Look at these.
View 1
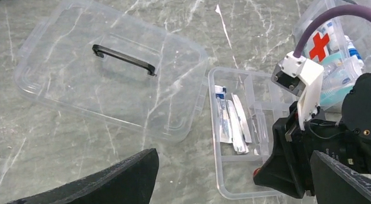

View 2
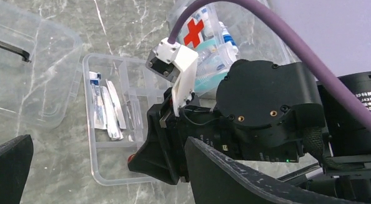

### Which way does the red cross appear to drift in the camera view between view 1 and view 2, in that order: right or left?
Left

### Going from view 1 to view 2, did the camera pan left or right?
Right

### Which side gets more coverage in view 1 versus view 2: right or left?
Left

